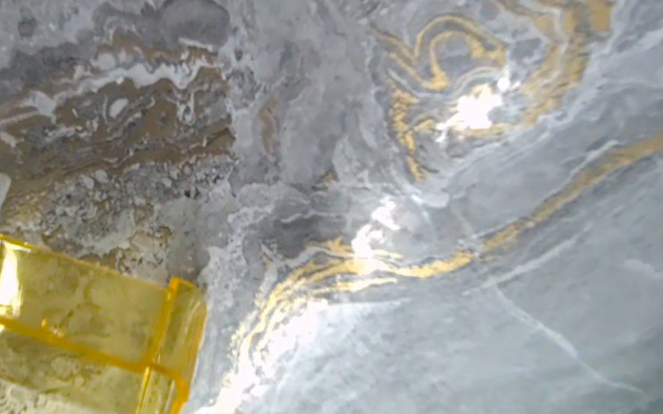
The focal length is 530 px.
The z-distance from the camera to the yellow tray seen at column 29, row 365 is 13.0 cm.
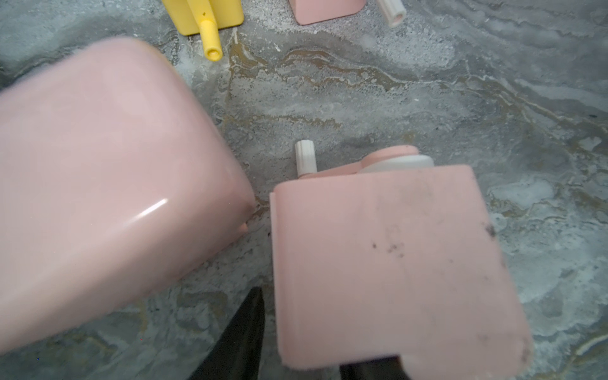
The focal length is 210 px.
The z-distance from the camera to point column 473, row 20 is 16.2 cm.
